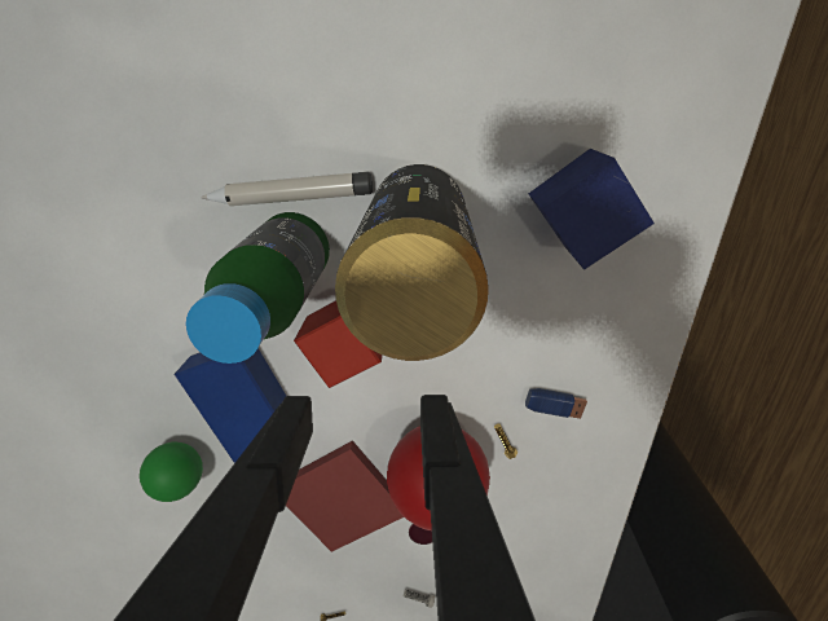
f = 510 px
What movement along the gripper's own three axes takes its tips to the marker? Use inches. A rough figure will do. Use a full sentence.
Reaching the marker means the fingers travel 2 inches to the left, 2 inches up and 7 inches forward.
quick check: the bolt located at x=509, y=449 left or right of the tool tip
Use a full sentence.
With respect to the fingers, the bolt located at x=509, y=449 is located on the right.
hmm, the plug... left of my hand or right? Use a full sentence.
Relative to my fingers, the plug is on my right.
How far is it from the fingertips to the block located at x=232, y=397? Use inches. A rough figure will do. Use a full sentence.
Measured at the fingertips, my distance to the block located at x=232, y=397 is 9 inches.
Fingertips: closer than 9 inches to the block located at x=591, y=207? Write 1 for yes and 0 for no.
1
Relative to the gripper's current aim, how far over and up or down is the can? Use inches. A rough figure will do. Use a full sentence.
To point right at the can, I need to shift 0 inches to the right and 1 inch up.
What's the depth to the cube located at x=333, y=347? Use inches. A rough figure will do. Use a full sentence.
From the viewpoint of this photo, the cube located at x=333, y=347 is 11 inches away.
